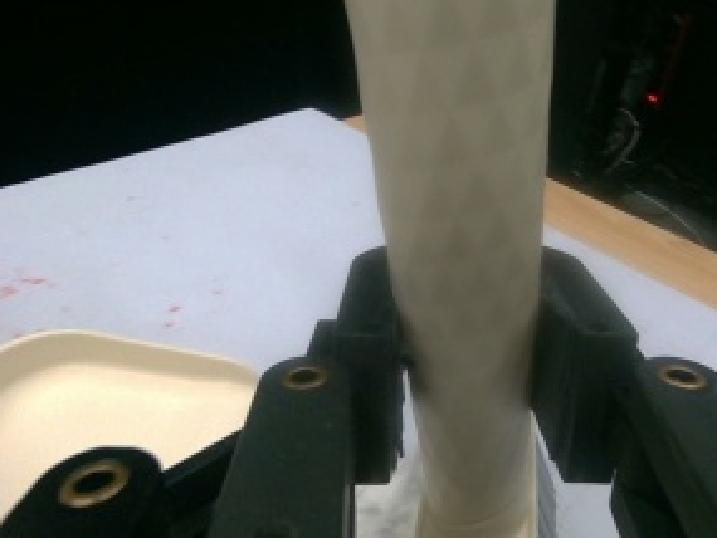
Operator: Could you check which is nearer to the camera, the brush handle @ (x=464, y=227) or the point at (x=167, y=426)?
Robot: the brush handle @ (x=464, y=227)
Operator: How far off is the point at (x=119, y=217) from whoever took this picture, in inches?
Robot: 14.4 in
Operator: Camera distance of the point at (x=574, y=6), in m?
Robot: 1.225 m
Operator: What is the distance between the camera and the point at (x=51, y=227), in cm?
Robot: 35.7 cm
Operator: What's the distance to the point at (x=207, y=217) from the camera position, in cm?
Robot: 36.9 cm
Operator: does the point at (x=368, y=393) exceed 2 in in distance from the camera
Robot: yes
